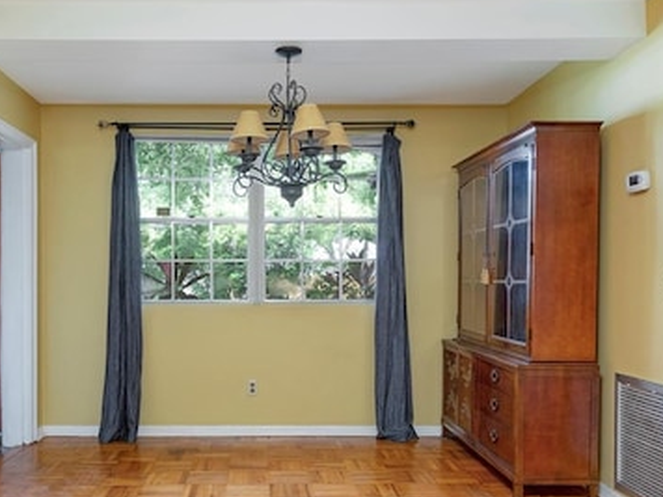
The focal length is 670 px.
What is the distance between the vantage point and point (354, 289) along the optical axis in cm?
522

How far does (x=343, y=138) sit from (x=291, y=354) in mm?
2280

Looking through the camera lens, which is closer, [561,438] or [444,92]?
[561,438]

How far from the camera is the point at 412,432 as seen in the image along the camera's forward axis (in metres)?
4.99

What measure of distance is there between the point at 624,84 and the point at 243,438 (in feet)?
11.1

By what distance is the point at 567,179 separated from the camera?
3.73m

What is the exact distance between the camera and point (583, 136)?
3738 mm

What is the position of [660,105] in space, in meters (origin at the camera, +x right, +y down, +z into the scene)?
(1.51, -0.66, 3.31)

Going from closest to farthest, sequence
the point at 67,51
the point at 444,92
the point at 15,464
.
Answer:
the point at 67,51 → the point at 15,464 → the point at 444,92

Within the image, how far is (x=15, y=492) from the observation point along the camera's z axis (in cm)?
354

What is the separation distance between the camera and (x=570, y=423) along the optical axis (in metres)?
3.67

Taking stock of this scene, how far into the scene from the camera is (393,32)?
335 centimetres

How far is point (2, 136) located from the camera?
4.31m

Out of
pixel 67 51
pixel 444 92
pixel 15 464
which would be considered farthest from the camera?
pixel 444 92

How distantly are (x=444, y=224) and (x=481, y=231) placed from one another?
0.75 metres

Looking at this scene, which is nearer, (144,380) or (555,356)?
(555,356)

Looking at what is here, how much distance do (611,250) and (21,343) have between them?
3.90m

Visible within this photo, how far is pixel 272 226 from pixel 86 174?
1.47 metres

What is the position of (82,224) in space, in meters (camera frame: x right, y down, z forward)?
(-1.90, -0.18, 4.98)

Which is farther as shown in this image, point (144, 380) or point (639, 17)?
point (144, 380)

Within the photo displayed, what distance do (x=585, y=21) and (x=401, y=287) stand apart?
223cm

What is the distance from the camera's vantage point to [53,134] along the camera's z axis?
4.98 meters

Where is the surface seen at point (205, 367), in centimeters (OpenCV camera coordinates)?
(-96, 91, 501)
